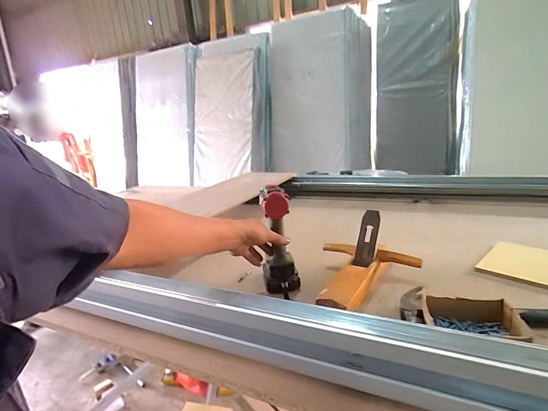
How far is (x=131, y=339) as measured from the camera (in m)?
0.61

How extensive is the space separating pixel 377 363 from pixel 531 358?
170 millimetres

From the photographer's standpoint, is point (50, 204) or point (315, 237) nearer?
point (50, 204)

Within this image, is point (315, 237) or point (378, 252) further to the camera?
point (315, 237)

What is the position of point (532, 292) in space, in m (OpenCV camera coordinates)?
(0.503, 0.170, 0.636)

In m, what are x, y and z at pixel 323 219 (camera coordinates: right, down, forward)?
(0.183, 0.052, 1.205)

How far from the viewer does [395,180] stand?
135.0 centimetres

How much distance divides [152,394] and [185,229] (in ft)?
5.41

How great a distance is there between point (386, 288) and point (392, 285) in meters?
0.02

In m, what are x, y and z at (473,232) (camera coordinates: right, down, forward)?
(0.559, 0.076, 0.921)

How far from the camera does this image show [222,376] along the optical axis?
1.670 feet

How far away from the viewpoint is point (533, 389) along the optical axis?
33.5 centimetres

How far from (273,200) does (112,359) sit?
1.84 m

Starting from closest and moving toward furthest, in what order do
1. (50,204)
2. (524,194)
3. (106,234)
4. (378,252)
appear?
(50,204) → (106,234) → (378,252) → (524,194)

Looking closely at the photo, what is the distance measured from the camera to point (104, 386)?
1.71 meters

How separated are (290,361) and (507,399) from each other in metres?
0.26

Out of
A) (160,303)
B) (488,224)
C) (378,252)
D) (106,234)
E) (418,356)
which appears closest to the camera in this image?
(106,234)

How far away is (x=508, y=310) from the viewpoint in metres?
0.52

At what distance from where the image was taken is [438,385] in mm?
396

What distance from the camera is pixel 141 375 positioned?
1.82 m

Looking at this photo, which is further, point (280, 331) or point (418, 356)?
point (280, 331)

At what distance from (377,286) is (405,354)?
33.5cm

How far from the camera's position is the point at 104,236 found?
328mm
